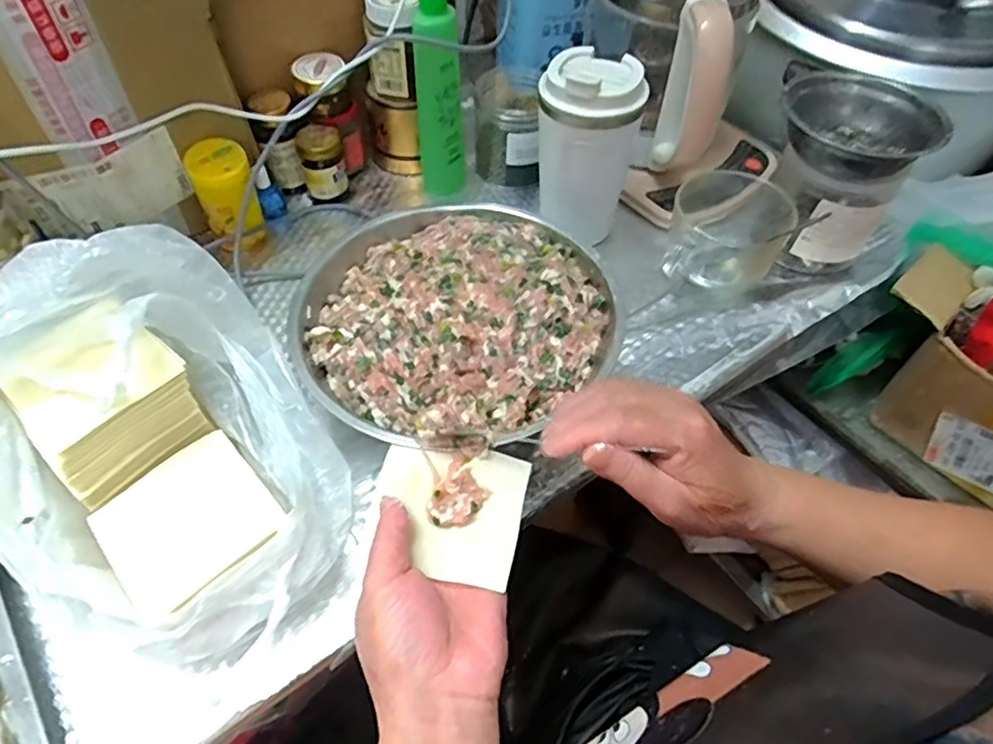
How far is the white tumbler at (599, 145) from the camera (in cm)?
54.2
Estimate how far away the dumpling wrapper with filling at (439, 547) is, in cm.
35.3
